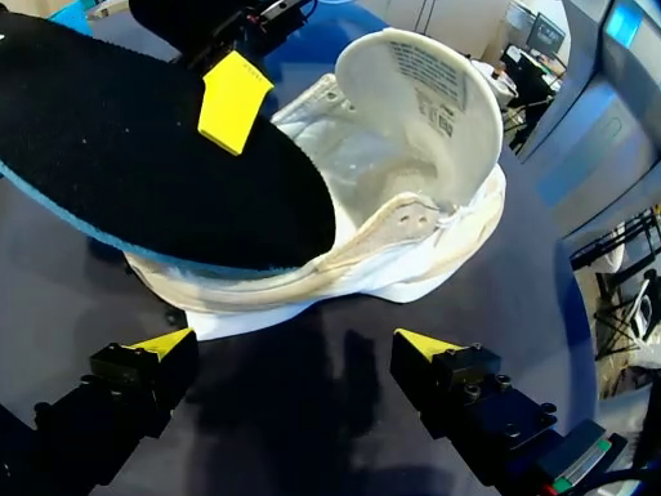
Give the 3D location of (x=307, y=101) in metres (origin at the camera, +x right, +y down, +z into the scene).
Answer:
(-0.010, -0.070, 0.117)

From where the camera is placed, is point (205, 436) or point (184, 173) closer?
point (184, 173)

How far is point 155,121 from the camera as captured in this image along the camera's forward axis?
6.7cm

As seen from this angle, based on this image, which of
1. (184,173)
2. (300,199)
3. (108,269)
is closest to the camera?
(184,173)

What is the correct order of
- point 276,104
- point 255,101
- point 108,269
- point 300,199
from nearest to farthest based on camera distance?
point 255,101, point 300,199, point 108,269, point 276,104

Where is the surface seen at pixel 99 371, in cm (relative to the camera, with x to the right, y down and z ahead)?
(-6.3, 3.7, 5.1)

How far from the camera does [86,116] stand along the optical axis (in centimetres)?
4.6

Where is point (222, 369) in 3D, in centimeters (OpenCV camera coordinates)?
(-7.1, 8.4, 16.3)

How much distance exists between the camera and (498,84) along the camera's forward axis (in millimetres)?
1549

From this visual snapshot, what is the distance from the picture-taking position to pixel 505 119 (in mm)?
1737

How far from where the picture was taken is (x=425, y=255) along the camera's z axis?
16.3cm

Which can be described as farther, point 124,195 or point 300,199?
point 300,199

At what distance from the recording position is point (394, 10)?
1.463 m

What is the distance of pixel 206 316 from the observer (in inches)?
5.97

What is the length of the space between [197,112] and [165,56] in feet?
1.231

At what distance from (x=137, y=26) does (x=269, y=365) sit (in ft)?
2.303

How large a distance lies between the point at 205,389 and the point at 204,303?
8.9cm

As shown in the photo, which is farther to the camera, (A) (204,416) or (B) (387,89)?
(A) (204,416)

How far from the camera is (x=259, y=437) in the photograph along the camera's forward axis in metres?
0.149

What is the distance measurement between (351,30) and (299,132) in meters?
0.422

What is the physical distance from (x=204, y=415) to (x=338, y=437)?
0.307 ft

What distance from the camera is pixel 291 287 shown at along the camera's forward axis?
11.1 cm

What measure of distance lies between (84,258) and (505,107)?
2.602 meters
